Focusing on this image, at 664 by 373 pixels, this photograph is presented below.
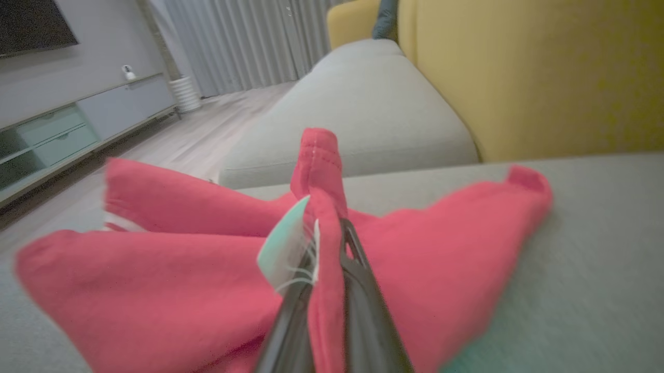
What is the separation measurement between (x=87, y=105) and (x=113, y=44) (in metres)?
0.89

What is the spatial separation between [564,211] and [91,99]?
2.79m

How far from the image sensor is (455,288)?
0.470 feet

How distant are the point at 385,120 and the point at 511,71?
22.5cm

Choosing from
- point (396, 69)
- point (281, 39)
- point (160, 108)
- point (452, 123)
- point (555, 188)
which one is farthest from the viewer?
point (281, 39)

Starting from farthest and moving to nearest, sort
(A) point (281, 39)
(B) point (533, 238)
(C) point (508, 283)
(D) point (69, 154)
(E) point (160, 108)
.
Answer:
(A) point (281, 39)
(E) point (160, 108)
(D) point (69, 154)
(B) point (533, 238)
(C) point (508, 283)

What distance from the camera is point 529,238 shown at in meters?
0.19

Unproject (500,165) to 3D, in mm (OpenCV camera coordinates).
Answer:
(209, -52, 314)

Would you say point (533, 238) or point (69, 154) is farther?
point (69, 154)

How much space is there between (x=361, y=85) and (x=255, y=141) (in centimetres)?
38.8

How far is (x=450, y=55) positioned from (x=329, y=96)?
1.112 feet

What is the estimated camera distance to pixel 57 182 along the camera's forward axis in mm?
1883

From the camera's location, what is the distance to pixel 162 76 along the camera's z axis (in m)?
2.62

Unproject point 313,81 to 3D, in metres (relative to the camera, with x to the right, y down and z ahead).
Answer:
(-0.078, -0.514, 1.040)

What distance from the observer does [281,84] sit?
3.37m

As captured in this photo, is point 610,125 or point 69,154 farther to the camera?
point 69,154

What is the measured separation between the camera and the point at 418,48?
117.6 centimetres

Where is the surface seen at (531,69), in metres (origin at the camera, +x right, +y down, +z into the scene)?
(0.279, -0.193, 0.347)

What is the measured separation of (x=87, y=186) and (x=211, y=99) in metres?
2.23

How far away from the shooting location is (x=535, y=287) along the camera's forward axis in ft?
0.53

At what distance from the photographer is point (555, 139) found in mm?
373

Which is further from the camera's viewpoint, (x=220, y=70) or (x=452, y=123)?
(x=220, y=70)

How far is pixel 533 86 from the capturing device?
355mm
